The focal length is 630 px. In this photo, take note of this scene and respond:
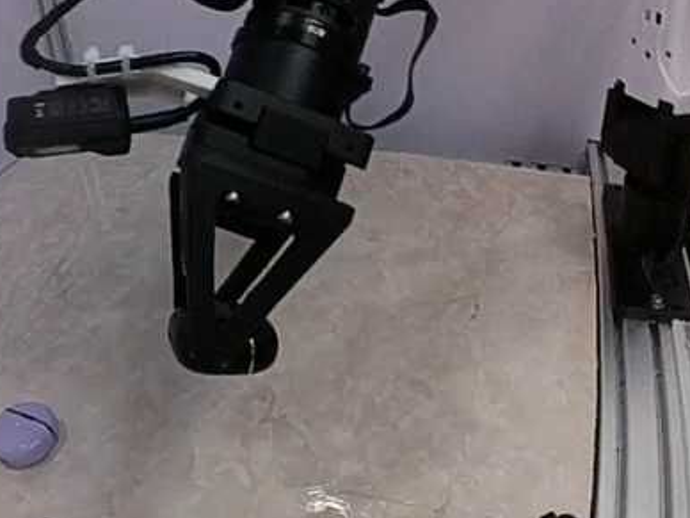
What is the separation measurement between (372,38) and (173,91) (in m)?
0.516

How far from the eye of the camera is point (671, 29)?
379 mm

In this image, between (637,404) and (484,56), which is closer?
(637,404)

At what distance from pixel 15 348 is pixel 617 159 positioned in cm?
51.1

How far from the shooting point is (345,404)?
41.0 cm

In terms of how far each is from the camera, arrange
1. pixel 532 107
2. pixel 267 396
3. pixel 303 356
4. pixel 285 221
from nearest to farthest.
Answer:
pixel 285 221 < pixel 267 396 < pixel 303 356 < pixel 532 107

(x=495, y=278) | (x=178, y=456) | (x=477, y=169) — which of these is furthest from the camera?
(x=477, y=169)

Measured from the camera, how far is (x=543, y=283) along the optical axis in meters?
0.504

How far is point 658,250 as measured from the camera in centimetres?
49.5

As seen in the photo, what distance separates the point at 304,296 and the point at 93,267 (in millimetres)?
206

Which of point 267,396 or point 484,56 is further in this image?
point 484,56

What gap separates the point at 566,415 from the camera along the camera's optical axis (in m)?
0.390

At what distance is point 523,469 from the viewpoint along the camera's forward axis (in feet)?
1.177

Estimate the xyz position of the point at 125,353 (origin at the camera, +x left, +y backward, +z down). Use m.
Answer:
(0.166, -0.455, 0.072)

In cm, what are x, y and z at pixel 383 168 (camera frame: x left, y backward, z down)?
(-4.2, -67.9, -9.8)

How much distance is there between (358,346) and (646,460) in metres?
0.218

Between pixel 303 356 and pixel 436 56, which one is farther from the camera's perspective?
pixel 436 56

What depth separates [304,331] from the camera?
0.469 meters

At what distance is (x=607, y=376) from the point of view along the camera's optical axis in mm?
412

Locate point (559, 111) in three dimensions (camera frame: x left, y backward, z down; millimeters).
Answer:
(-254, -700, -172)

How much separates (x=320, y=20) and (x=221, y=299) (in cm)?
12.2

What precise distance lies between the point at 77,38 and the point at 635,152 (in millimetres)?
760

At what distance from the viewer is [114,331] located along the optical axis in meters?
0.474
